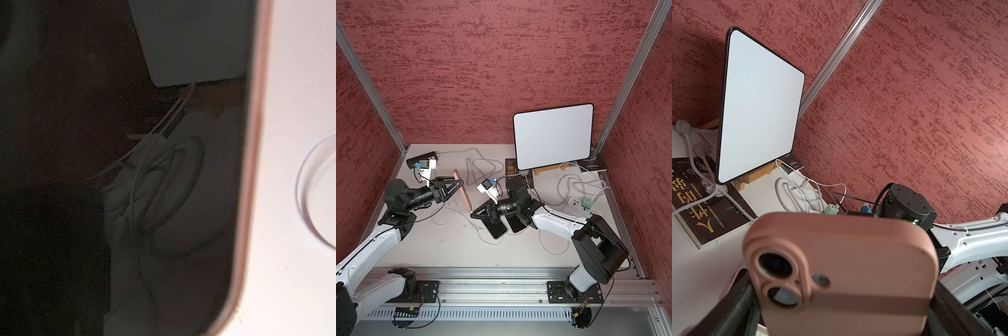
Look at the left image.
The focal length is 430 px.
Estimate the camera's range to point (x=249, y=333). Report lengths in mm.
Roughly 309mm from the viewpoint.

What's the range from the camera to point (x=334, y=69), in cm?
Point (x=334, y=69) sits about 41.0cm away.

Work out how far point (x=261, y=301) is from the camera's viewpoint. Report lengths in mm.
The camera is 319mm from point (x=261, y=301).

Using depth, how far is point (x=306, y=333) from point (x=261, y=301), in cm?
approx 3.6cm

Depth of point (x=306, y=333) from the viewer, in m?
The camera is 0.292m from point (x=306, y=333).

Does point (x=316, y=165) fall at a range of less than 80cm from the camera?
yes

